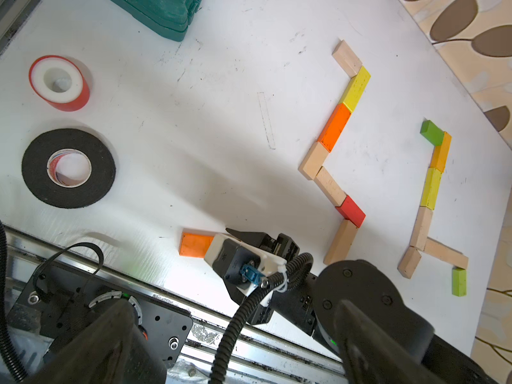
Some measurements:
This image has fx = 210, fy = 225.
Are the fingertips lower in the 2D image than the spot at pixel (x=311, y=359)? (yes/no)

No.

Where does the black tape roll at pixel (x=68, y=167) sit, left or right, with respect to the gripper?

Aligning the TCP with the black tape roll at pixel (x=68, y=167) requires a shift to the left.

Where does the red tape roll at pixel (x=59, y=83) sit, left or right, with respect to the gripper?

Aligning the TCP with the red tape roll at pixel (x=59, y=83) requires a shift to the left.

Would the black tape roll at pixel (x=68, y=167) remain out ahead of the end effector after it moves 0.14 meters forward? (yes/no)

yes

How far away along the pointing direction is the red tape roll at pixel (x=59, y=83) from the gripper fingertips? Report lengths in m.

For the fingertips to be even with the red tape roll at pixel (x=59, y=83), the arm must advance 0.209 meters.

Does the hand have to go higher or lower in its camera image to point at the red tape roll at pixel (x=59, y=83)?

As shown by the wrist cam, the gripper reaches the red tape roll at pixel (x=59, y=83) in aim by moving up.

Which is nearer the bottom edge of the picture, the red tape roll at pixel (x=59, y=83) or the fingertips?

The fingertips are nearer the bottom of the picture than the red tape roll at pixel (x=59, y=83).

